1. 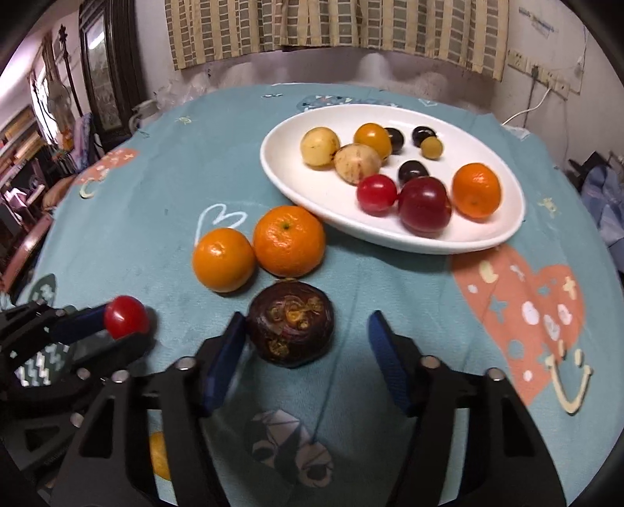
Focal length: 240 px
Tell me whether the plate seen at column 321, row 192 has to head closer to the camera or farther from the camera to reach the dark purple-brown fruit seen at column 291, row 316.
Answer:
Closer
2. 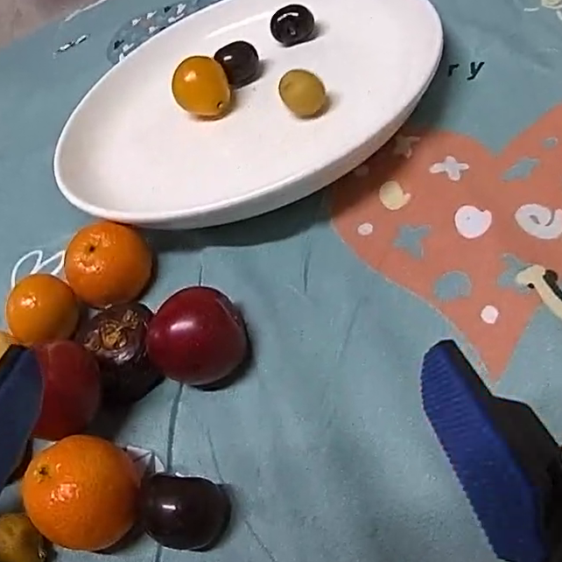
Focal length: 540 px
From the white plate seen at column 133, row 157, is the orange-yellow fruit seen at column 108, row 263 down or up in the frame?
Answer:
Down
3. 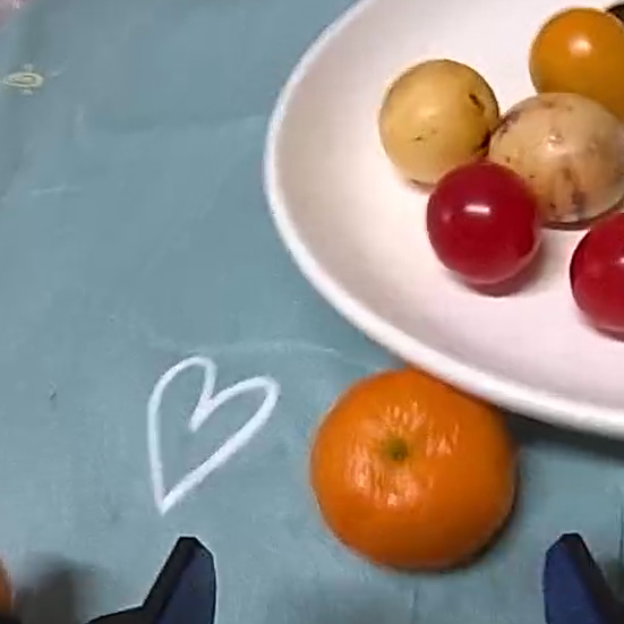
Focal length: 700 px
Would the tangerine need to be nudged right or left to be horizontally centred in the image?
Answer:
Left
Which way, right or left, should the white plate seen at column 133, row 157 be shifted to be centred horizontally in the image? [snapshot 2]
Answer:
Right
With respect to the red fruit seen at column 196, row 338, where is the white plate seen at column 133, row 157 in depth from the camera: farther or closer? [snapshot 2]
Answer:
Farther
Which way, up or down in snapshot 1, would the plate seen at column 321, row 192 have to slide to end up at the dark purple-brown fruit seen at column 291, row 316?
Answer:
Down
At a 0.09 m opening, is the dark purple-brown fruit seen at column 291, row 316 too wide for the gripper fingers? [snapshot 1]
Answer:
No
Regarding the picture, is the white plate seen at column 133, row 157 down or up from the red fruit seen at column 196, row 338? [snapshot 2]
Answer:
Up
